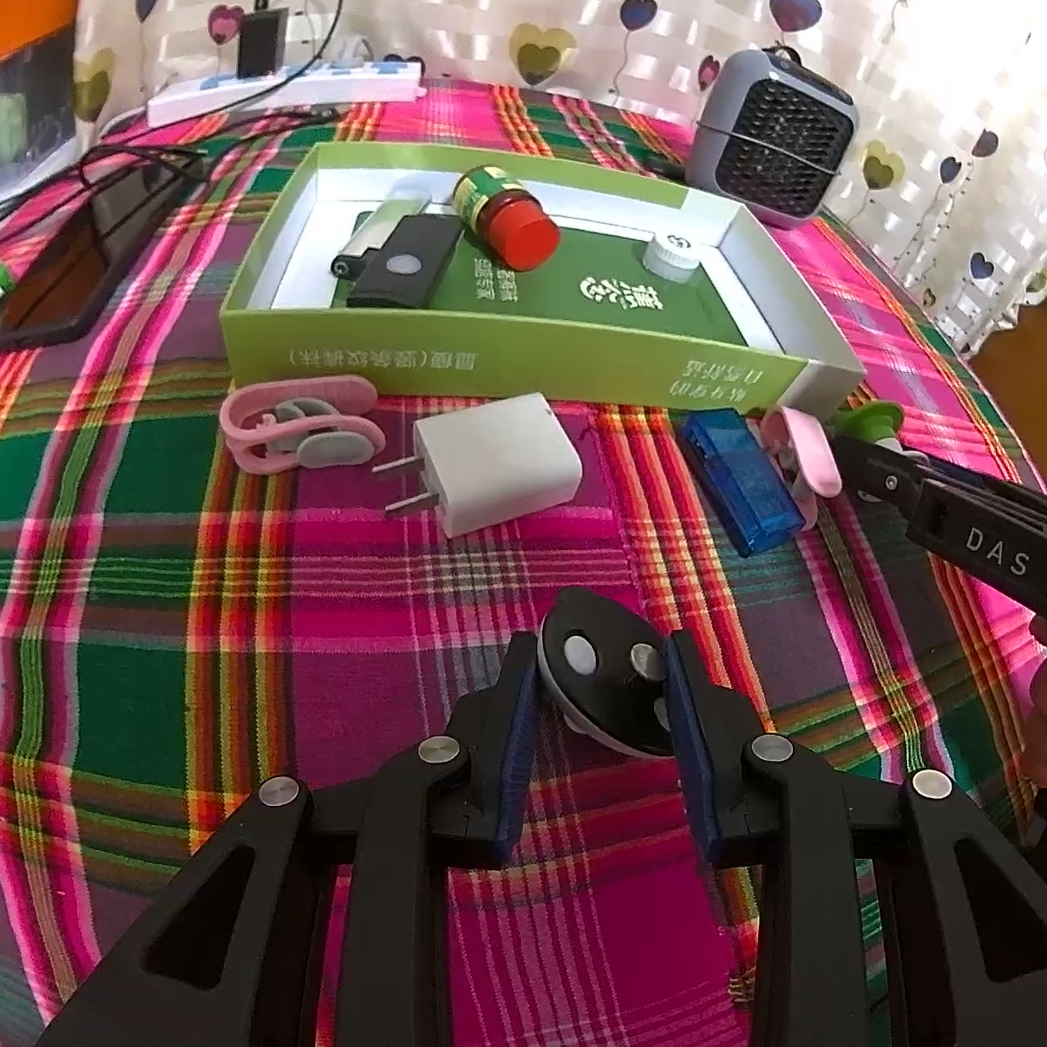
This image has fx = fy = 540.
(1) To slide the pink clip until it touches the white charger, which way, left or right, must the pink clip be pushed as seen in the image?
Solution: right
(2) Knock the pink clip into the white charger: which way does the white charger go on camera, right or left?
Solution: right
